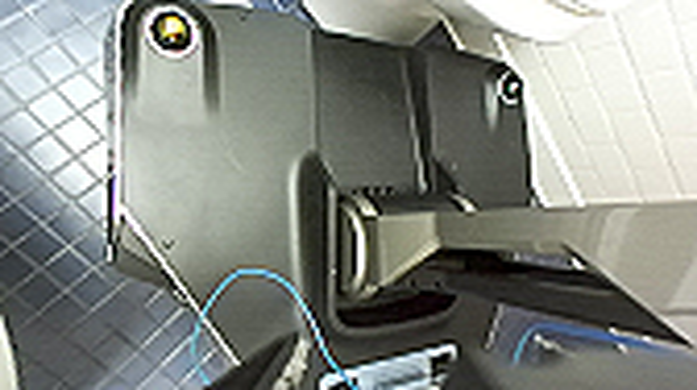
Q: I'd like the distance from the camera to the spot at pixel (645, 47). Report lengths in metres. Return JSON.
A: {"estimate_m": 0.698}
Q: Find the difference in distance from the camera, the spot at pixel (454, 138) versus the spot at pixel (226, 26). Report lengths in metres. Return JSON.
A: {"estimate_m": 0.148}
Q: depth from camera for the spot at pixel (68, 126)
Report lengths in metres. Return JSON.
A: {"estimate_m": 0.616}
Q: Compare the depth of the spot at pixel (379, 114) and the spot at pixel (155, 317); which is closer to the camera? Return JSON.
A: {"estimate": "spot at pixel (379, 114)"}
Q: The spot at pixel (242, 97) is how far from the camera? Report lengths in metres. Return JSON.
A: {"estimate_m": 0.446}
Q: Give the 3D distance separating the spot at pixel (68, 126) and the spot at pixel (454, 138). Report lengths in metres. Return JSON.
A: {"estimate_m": 0.637}
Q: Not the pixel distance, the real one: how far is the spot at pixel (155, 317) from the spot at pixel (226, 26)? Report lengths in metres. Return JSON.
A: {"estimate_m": 0.523}
